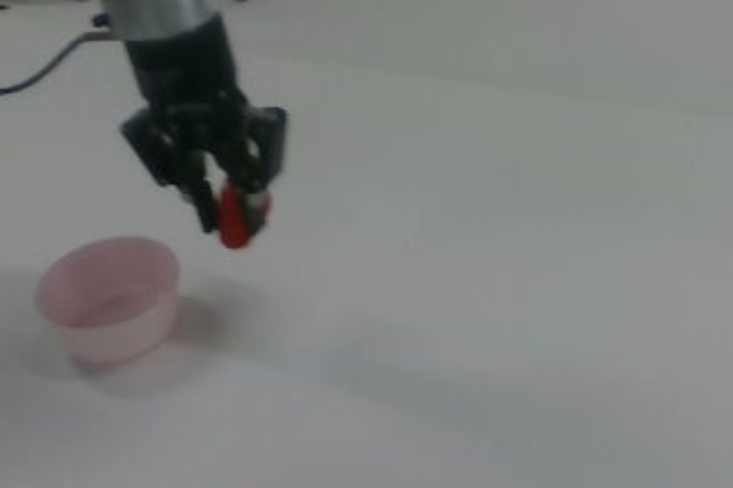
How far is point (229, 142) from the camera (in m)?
1.027
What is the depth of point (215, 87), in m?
0.998
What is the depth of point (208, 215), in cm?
108.2
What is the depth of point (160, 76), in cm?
98.6
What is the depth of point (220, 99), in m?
1.008
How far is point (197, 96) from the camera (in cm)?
99.3
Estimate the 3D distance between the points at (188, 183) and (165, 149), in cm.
3.8
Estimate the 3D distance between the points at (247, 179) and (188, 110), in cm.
6.8
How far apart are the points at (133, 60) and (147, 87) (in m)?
0.022
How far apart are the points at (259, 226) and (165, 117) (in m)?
0.110
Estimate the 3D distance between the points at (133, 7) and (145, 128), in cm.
13.5
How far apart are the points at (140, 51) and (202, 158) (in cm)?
12.2
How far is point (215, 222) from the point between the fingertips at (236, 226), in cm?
2.0
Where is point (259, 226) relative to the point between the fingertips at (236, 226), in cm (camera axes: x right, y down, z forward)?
1.9, -0.1, -2.1
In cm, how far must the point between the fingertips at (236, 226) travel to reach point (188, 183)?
5.3
